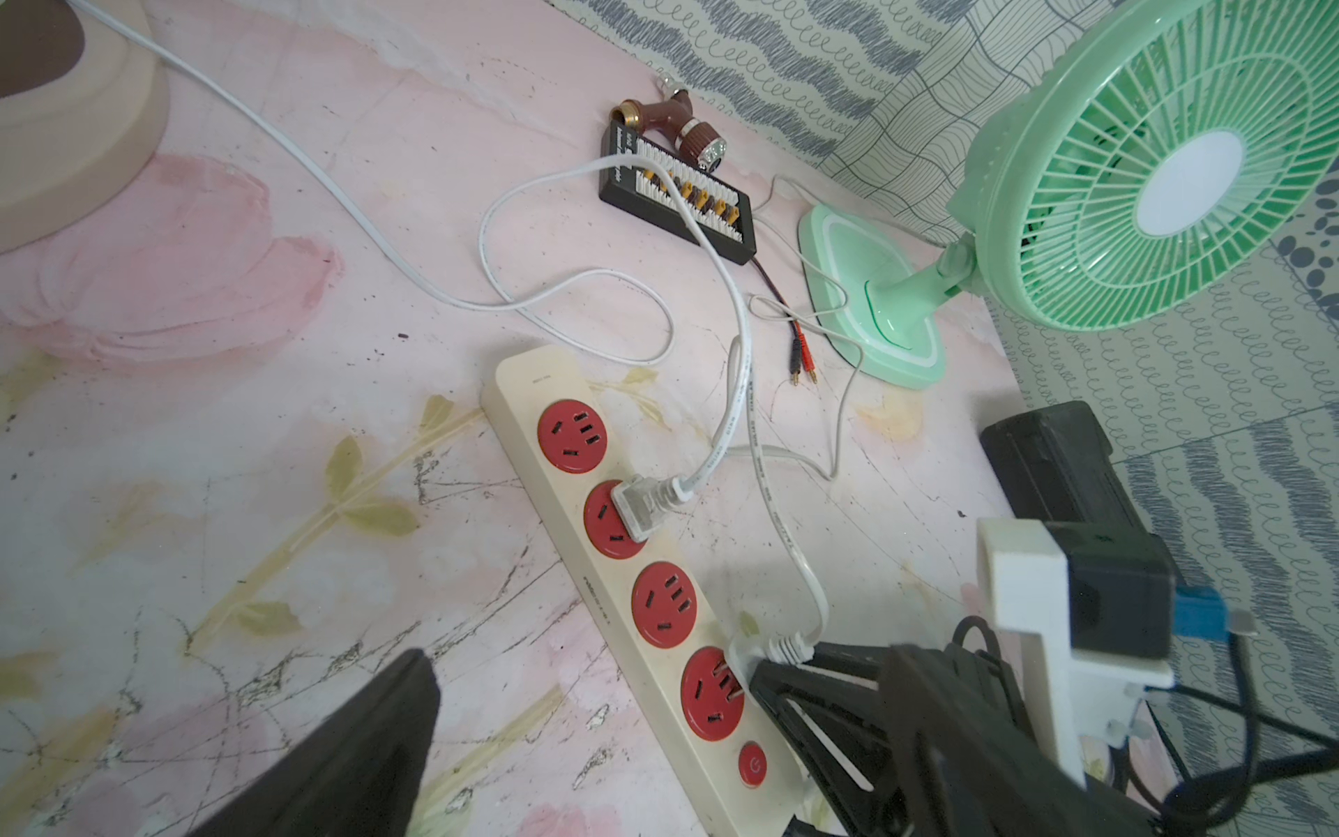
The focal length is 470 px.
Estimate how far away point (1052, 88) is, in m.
0.288
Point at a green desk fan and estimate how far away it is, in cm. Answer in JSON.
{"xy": [1132, 178], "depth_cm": 30.2}
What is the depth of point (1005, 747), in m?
0.067
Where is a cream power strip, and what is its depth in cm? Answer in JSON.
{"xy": [736, 768], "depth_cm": 22.0}
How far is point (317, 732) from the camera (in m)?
0.072
